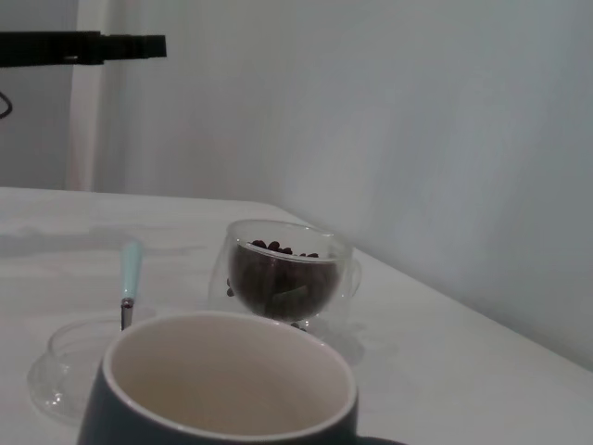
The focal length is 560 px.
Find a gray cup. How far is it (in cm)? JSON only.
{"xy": [200, 377], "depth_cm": 19.7}
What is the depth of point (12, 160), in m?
1.280
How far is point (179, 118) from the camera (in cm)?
108.6
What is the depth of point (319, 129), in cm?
74.2
